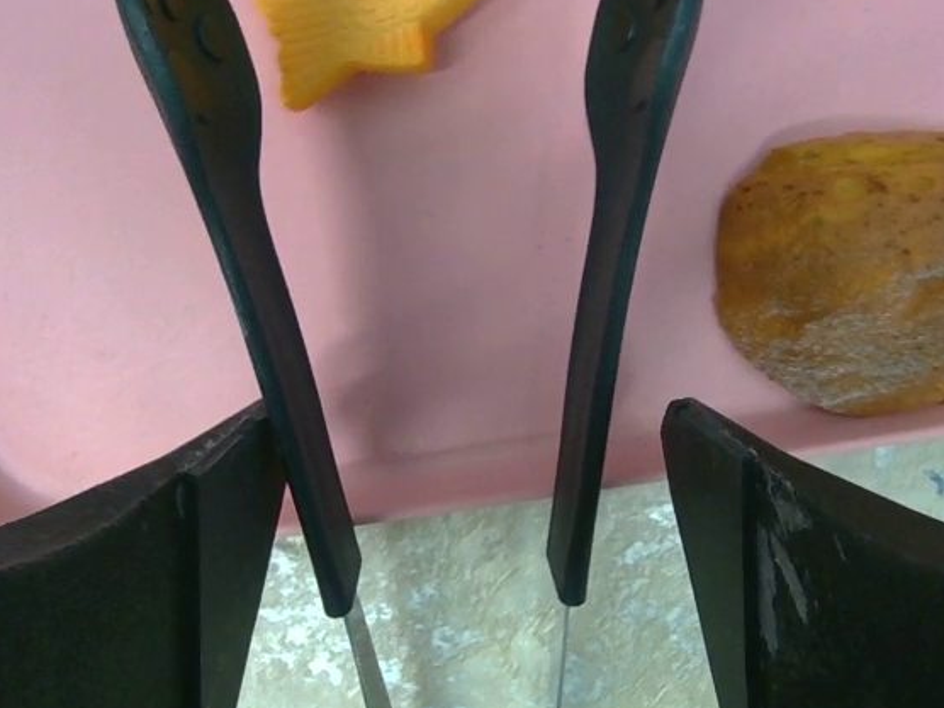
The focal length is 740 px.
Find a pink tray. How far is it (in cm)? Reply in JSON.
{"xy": [43, 304], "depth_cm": 16.1}
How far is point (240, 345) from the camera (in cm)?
16.5
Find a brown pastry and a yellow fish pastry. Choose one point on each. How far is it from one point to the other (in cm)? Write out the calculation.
Brown pastry: at (927, 253), depth ≈ 14.1 cm
Yellow fish pastry: at (357, 11), depth ≈ 14.5 cm
Gap in the image plane ≈ 12.0 cm
Depth gap = 14.5 - 14.1 = 0.4 cm
Distance = sqrt(gap in the image plane^2 + depth gap^2) = sqrt(12.0^2 + 0.4^2) = 12.0 cm
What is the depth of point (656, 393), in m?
0.17
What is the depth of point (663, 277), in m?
0.17
